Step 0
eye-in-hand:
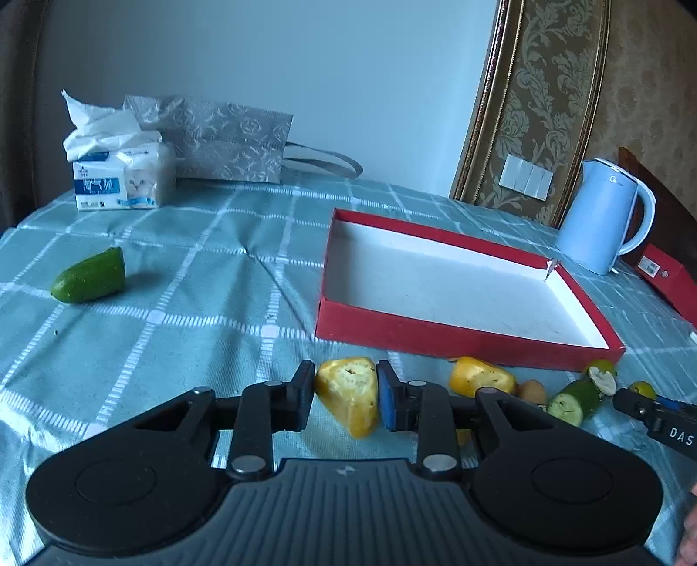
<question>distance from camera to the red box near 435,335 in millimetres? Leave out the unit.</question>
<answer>225</answer>
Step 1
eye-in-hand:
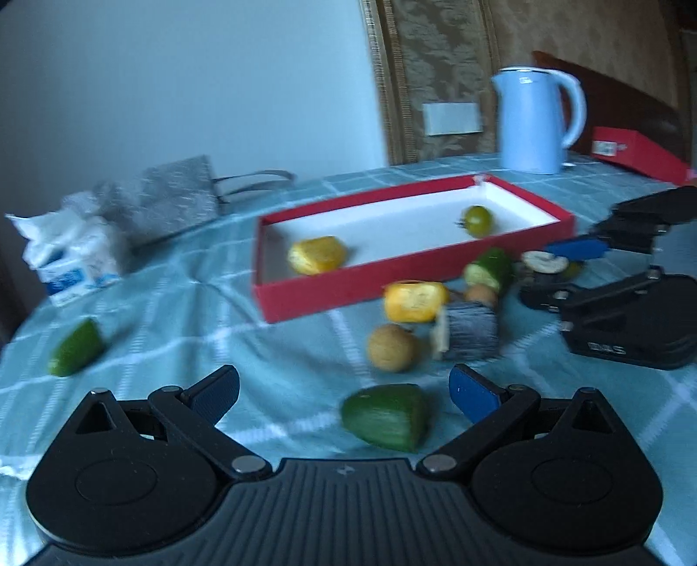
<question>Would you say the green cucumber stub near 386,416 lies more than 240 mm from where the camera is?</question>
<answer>no</answer>
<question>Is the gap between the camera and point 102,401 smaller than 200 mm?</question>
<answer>yes</answer>
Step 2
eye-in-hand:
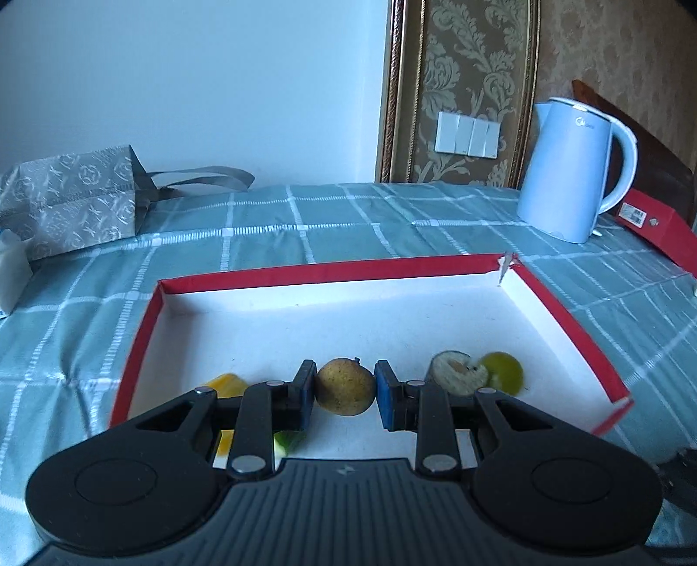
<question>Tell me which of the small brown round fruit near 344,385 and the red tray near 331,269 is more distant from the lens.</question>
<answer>red tray</answer>
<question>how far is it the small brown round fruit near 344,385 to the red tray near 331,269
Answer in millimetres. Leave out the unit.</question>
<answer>144</answer>
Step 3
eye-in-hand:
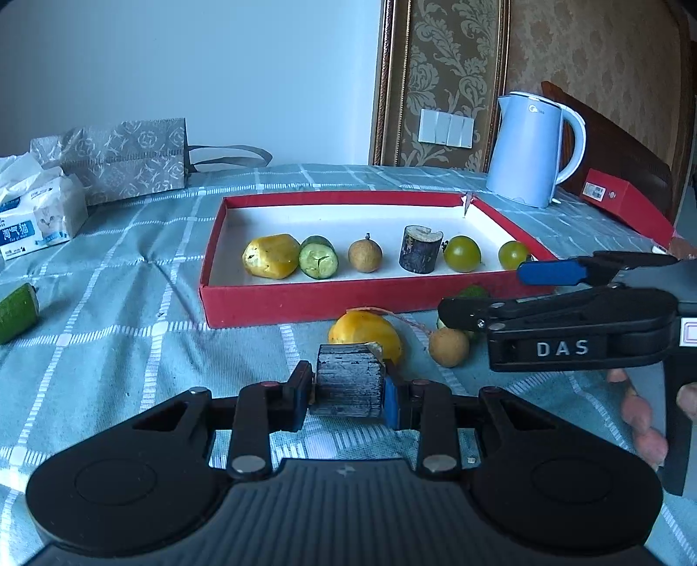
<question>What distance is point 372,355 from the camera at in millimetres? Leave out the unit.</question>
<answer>135</answer>
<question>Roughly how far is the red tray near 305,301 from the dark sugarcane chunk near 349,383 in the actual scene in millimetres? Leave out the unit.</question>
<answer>90</answer>
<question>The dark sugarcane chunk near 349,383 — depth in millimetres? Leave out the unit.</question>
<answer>131</answer>
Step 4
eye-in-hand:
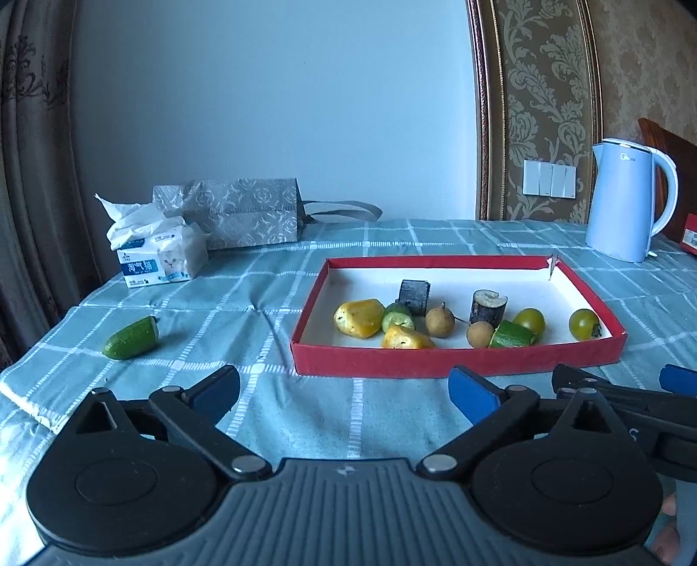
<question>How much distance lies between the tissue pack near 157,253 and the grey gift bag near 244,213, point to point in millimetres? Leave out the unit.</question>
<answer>183</answer>
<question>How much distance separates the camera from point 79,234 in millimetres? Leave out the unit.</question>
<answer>813</answer>
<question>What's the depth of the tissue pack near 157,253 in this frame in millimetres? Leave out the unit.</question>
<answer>438</answer>
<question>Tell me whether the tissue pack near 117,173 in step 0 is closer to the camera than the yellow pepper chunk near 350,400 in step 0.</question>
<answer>no</answer>
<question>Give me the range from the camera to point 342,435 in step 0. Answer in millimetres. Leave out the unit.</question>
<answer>168</answer>
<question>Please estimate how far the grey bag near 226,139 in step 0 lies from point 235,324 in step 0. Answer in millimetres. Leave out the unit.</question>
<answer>363</answer>
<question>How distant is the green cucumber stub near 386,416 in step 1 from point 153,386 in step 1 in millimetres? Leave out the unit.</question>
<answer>171</answer>
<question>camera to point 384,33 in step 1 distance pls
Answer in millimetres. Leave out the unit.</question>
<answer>616</answer>
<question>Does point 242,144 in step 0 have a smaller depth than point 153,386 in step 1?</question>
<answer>no</answer>
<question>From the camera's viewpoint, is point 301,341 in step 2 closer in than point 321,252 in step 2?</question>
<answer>yes</answer>
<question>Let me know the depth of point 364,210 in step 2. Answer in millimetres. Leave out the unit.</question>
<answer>454</answer>
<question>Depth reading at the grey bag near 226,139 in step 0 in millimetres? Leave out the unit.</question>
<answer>450</answer>
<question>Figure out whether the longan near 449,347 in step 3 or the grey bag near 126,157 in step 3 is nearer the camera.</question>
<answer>longan</answer>
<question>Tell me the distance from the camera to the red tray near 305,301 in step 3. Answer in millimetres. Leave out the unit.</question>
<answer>210</answer>
